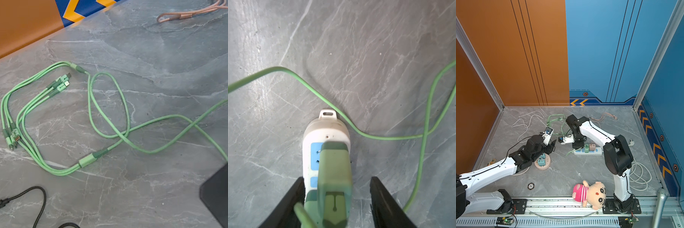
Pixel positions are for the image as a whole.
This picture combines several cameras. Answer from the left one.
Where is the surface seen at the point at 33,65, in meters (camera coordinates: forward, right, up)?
(0.439, -0.153, 0.085)

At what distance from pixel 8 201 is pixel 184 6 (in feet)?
1.47

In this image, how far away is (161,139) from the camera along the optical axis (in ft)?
1.00

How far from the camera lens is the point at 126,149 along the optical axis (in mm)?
306

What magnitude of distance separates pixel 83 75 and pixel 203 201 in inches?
13.05

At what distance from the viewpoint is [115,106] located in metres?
0.35

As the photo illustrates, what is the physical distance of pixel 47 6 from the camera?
1.596ft

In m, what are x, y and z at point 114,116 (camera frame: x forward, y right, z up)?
(0.342, 0.000, -0.003)

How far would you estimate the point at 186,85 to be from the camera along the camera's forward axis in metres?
0.35

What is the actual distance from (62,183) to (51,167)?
2.8 cm

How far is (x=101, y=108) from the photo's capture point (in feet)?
1.16

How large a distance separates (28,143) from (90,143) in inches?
3.65

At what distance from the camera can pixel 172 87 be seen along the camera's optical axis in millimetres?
355

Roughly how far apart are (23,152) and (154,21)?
327 mm

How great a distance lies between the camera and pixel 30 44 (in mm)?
481

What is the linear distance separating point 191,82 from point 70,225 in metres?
0.25

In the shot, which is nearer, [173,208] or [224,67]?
[173,208]

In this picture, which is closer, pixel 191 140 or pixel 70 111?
pixel 191 140

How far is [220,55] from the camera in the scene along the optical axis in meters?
0.38

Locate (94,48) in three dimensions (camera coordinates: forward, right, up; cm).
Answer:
(44.1, -3.9, 11.5)

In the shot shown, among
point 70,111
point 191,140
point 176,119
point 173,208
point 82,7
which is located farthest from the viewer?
point 82,7

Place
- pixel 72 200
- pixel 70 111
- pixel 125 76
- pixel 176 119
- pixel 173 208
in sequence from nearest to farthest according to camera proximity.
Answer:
pixel 173 208
pixel 72 200
pixel 176 119
pixel 70 111
pixel 125 76

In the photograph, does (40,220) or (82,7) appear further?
(82,7)
